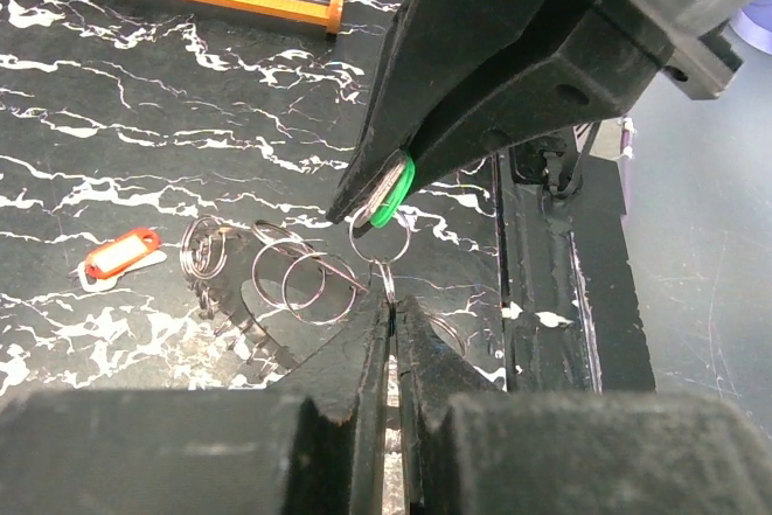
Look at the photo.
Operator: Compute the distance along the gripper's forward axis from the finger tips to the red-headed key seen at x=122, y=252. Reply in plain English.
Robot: Depth-wise, along the approach, the red-headed key seen at x=122, y=252 lies in front of the fingers by 12.8cm.
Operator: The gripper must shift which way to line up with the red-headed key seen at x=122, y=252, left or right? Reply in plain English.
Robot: Compared with the jaws, the red-headed key seen at x=122, y=252 is off to the left.
